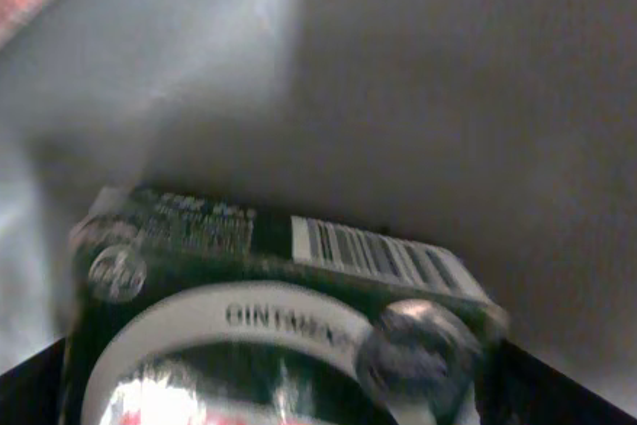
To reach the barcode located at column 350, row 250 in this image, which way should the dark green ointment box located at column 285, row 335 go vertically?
Up.

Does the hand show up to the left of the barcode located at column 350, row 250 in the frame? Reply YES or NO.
YES.

